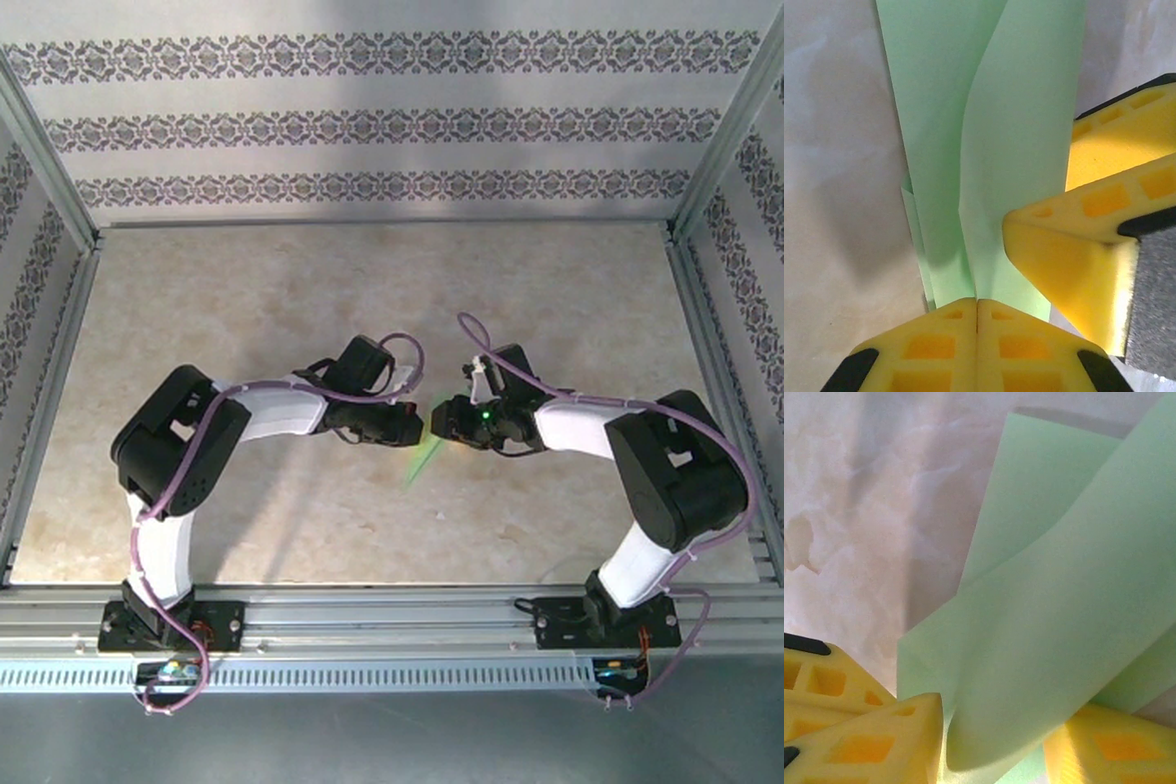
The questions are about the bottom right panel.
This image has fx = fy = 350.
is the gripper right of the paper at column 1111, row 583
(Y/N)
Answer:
N
